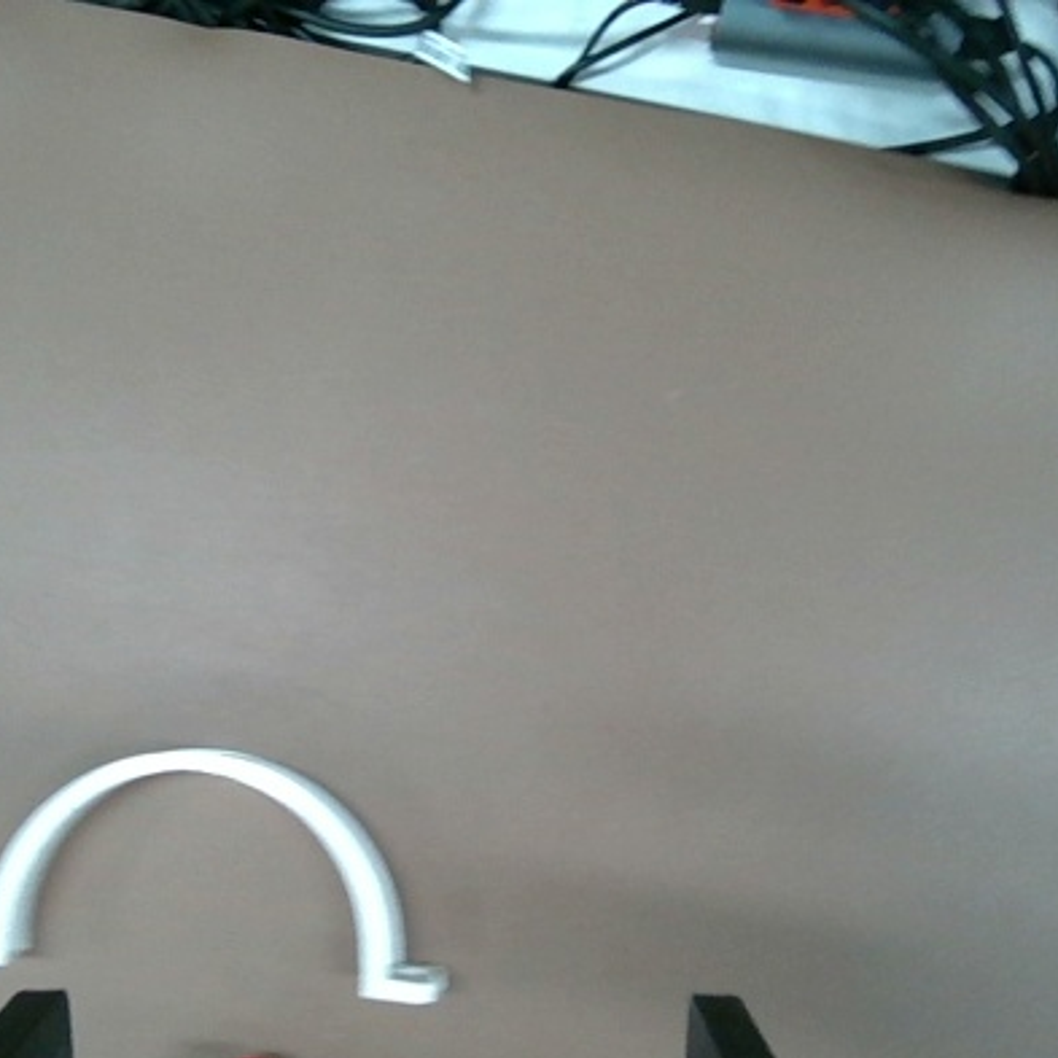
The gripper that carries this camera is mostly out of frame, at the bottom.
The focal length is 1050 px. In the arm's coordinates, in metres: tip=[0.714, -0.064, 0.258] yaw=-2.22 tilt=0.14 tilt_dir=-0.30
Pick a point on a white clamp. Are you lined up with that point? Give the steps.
White clamp: pixel (211, 763)
Spot straight below the gripper: (453, 838)
Offset right in the image ≈ -0.095 m
Offset up in the image ≈ 0.033 m
Image right, in the arm's axes = (cos(yaw), sin(yaw)) = (cos(-2.22), sin(-2.22)) = (-0.605, -0.797)
Image up, in the arm's axes = (-sin(yaw), cos(yaw)) = (0.797, -0.605)
Move = offset right × image right + offset up × image up = -0.095 × (-0.605, -0.797) + 0.033 × (0.797, -0.605) = (0.084, 0.056) m
Target = tip + move = (0.714, -0.064) + (0.084, 0.056) = (0.798, -0.008) m
Length of the move = √(0.084² + 0.056²) = 0.101 m
Lined up (within 0.02 m)? 0.101 ≥ 0.02, so no
